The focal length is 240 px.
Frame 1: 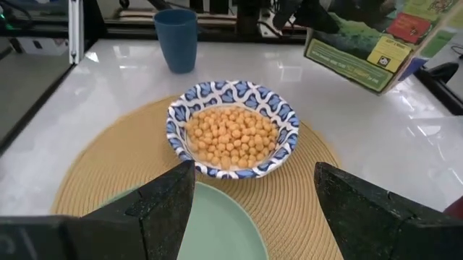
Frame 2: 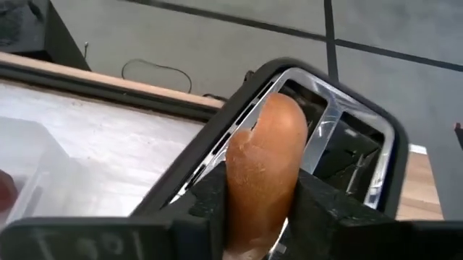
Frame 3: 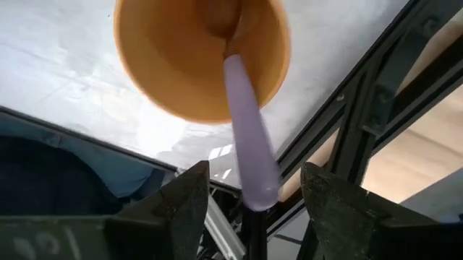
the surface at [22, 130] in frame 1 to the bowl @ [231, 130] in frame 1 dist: 316mm.
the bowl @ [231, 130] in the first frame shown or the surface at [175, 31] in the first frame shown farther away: The surface at [175, 31] in the first frame shown.
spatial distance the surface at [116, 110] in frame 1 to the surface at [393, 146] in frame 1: 441mm.
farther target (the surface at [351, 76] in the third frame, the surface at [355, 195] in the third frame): The surface at [351, 76] in the third frame.
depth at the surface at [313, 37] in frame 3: 192mm.
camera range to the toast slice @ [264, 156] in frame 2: 80mm.
